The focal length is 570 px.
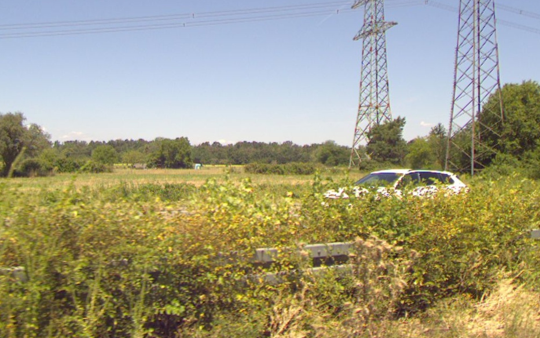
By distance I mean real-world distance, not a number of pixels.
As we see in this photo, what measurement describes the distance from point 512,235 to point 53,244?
5.03 m

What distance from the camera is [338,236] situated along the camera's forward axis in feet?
16.9

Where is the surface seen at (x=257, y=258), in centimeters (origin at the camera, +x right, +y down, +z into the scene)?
(-11, 65, 440)

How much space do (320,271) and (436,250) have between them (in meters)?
1.43

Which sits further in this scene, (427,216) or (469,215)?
(469,215)

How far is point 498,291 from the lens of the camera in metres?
5.79

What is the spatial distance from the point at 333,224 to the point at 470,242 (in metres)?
1.50

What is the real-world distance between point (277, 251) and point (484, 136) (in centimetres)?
8090

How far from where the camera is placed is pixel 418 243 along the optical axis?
17.8 ft

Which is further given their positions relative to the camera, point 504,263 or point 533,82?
point 533,82

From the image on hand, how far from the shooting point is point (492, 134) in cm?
7743

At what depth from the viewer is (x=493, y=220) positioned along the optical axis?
628 centimetres

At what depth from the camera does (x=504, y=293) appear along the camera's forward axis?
5.83 m

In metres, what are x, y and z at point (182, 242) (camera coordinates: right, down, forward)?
(-0.66, 0.52, 4.18)

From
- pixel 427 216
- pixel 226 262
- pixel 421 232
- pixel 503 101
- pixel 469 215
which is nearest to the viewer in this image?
pixel 226 262

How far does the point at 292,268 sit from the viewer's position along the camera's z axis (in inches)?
182

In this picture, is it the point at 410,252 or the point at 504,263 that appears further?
the point at 504,263

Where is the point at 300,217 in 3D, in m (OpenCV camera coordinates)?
(0.25, 0.42, 5.21)

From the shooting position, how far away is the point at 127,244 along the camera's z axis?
11.8 feet

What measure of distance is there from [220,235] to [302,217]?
111cm

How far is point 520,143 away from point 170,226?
79.8m

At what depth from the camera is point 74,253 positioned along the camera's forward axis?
140 inches

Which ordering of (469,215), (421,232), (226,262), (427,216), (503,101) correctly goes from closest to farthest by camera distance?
1. (226,262)
2. (421,232)
3. (427,216)
4. (469,215)
5. (503,101)
